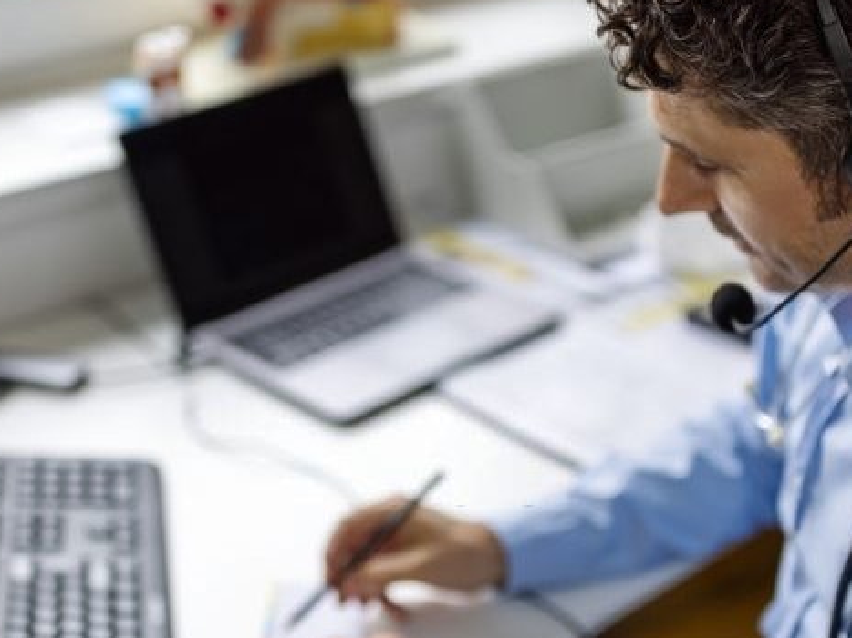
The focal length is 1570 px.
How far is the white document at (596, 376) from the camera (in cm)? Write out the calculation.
Opposite edges: (440, 390), (752, 358)
True span ≈ 31.0 cm
Apparent span = sqrt((752 - 440)^2 + (390 - 358)^2) = 314 px
Depth = focal length * true span / apparent span = 1570 * 31.0 / 314 = 155.0 cm
